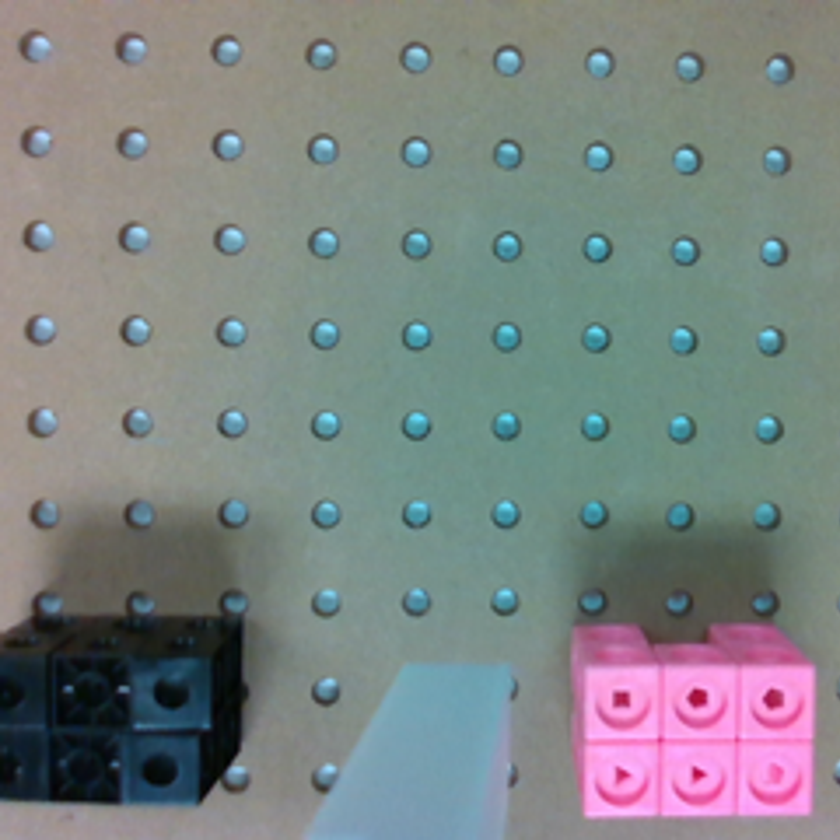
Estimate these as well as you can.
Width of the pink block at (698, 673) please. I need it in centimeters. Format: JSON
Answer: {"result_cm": 1.9}
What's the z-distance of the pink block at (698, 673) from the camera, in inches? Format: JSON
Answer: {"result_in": 10.7}
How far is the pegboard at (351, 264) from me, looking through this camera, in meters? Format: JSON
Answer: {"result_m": 0.299}
